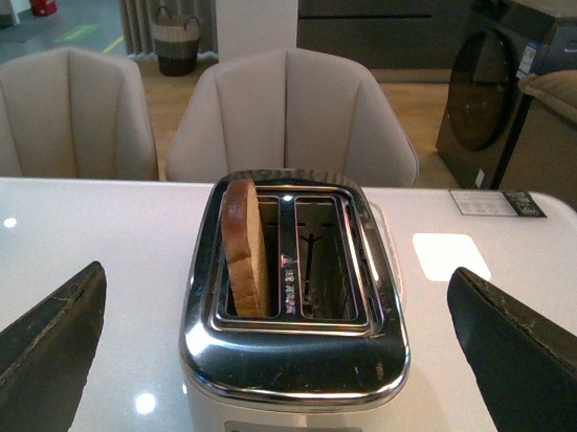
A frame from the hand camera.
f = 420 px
Per the end effector's camera, does it need to go up or down to point at the toaster at (294, 349)? Down
Tell me whether the toaster at (294, 349) sits left of the fingers. No
For this frame, decide whether the end effector is aligned with the bread at (244, 245) to within 2 inches. No
Distance the end effector must still advance to come level with the bread at (244, 245) in inches? 5.9 inches
